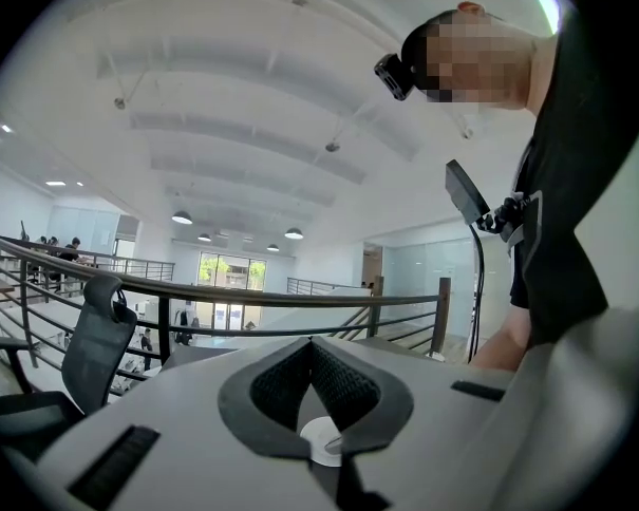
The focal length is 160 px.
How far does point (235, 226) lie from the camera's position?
6262mm

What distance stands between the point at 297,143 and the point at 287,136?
0.836ft

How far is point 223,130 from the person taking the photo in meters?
2.49

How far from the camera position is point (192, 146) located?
9.004 feet

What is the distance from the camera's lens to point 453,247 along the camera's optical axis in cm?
371.3

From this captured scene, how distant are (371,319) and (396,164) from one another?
341.9 cm

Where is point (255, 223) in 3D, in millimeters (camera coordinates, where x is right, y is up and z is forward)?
(-2703, 1364, 6351)

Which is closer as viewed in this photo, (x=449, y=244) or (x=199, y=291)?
(x=199, y=291)

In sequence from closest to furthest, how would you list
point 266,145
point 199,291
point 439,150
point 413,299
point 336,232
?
point 199,291 < point 413,299 < point 439,150 < point 266,145 < point 336,232

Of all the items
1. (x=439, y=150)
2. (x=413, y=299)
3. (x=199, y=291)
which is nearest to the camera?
(x=199, y=291)

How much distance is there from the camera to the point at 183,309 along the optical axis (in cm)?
564.7

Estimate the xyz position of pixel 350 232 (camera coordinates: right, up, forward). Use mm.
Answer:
(820, 608, 4207)

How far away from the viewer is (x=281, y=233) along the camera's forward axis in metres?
6.95

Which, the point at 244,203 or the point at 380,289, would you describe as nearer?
the point at 380,289

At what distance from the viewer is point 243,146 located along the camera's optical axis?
9.865 feet

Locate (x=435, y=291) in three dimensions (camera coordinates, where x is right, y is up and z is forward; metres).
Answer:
(3.348, -1.042, 3.987)

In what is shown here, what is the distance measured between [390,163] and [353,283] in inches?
129.29

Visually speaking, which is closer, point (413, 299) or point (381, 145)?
point (413, 299)

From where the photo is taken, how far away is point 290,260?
7240 mm

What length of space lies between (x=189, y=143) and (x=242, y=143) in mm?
1443

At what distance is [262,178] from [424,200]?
4.16 meters

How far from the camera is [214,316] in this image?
691.3cm

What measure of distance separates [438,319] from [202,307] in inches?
343.54
